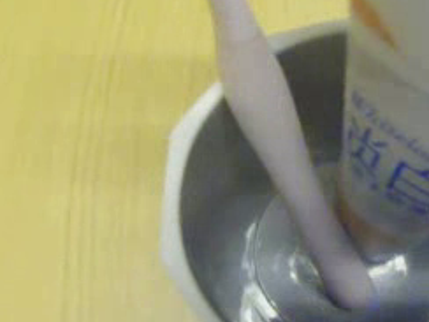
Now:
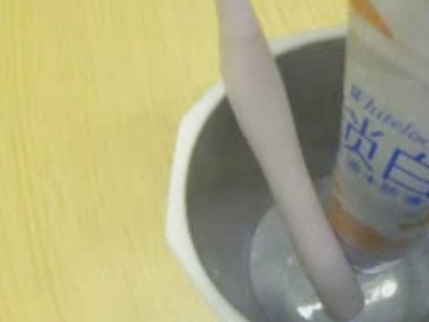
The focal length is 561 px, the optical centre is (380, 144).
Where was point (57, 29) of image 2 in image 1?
out of view
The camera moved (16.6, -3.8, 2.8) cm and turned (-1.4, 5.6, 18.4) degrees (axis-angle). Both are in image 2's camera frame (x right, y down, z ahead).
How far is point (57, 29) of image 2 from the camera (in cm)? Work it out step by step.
Same point in image 1: out of view, so can't triangulate
Estimated depth ≈ 22.8 cm
